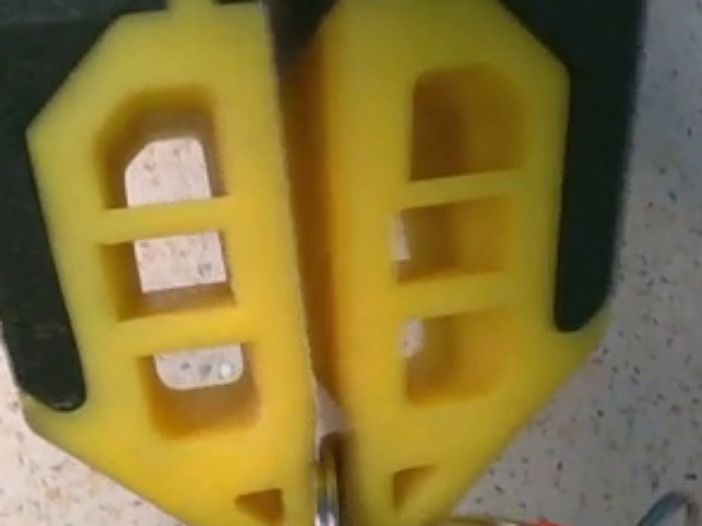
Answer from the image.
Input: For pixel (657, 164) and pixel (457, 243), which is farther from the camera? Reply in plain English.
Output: That's pixel (657, 164).
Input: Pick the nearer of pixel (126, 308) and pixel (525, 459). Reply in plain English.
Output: Pixel (126, 308) is closer.
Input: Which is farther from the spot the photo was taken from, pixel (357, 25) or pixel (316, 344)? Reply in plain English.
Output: Pixel (316, 344) is the farther one.
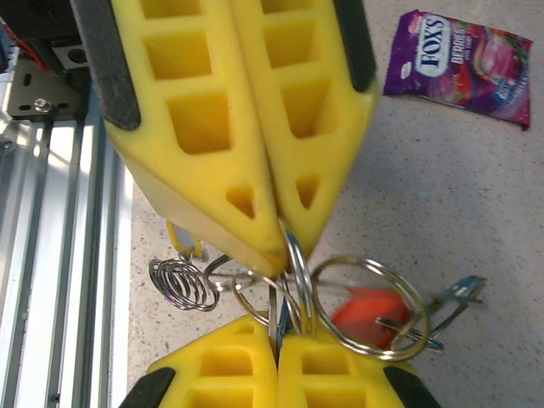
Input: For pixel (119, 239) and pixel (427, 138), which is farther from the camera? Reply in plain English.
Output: That's pixel (427, 138).
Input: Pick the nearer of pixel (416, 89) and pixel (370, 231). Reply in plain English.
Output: Pixel (370, 231) is closer.
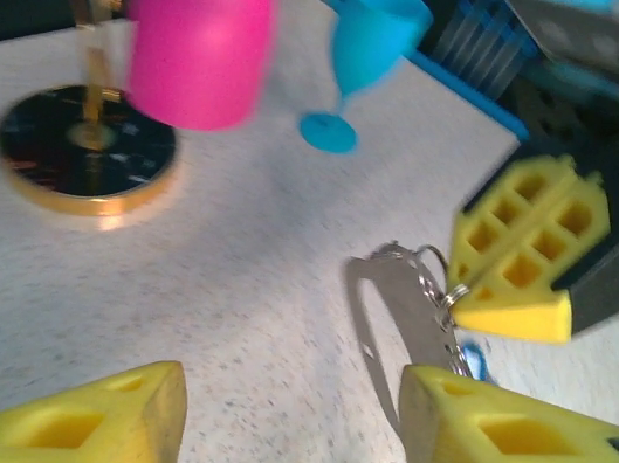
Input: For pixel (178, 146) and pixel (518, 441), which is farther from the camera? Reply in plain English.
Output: That's pixel (178, 146).
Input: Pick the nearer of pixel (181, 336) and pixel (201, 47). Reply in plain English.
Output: Pixel (201, 47) is closer.
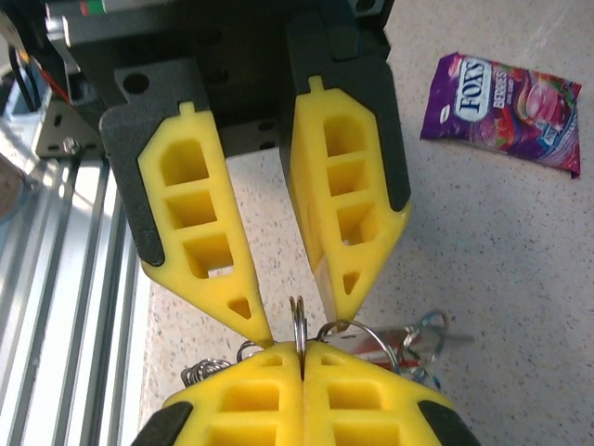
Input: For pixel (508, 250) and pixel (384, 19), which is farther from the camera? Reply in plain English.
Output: That's pixel (508, 250).
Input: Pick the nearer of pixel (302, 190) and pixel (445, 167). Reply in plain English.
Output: Pixel (302, 190) is closer.
